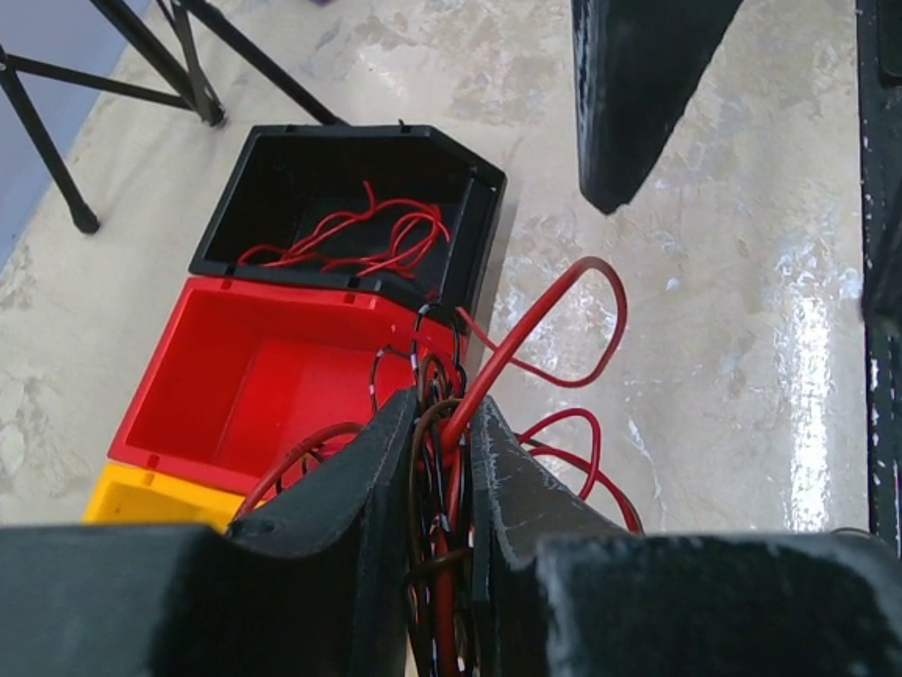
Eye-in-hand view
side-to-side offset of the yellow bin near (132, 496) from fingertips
19.3 cm to the left to line up with the yellow bin near (132, 496).
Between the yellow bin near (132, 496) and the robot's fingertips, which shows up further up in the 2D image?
In the 2D image, the robot's fingertips appear further up.
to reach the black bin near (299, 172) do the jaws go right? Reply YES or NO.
NO
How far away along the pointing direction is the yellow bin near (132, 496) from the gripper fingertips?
7.3 cm more.
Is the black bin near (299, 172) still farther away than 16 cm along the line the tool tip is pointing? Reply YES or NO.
YES
